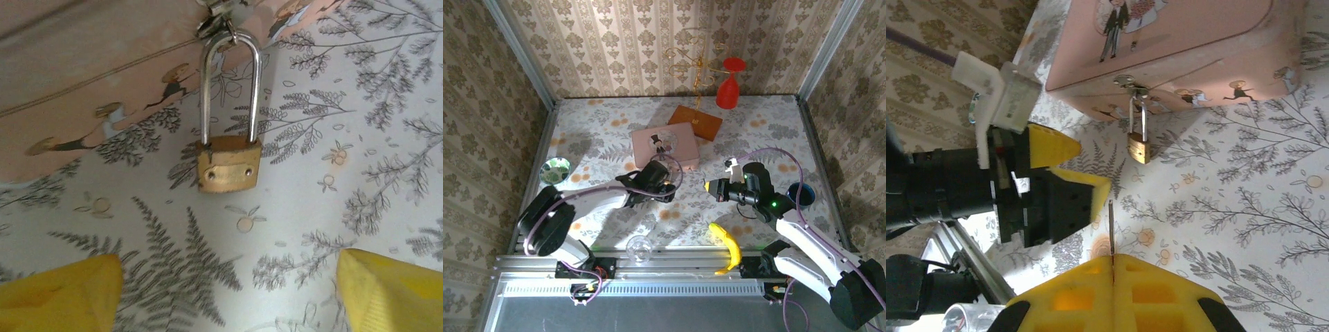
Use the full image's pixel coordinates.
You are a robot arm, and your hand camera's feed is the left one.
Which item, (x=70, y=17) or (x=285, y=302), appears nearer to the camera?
(x=70, y=17)

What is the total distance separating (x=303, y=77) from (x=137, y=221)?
120 millimetres

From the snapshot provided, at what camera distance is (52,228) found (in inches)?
5.22

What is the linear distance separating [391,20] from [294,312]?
0.587 ft

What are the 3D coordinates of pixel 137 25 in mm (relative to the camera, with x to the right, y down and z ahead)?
(-23, -37, 71)

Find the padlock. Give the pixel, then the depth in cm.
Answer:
[228, 164], 12.2 cm

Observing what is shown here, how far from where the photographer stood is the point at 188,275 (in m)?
0.136

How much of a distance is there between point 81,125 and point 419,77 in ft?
0.608

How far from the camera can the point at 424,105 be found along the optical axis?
158 mm

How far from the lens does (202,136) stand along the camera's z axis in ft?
0.384

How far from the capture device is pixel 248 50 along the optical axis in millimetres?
142

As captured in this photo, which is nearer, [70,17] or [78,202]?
[70,17]

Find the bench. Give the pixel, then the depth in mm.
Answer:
(373, 124), 154 mm

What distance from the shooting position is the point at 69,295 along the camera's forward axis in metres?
0.066

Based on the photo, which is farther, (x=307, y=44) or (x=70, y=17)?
(x=307, y=44)

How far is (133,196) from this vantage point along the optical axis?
13.8cm

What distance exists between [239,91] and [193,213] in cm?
7.1

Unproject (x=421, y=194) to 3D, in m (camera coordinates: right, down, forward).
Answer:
(0.113, 0.016, 0.152)

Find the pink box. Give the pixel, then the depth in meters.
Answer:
[83, 83], 0.081 meters

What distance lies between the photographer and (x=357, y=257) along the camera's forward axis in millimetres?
82
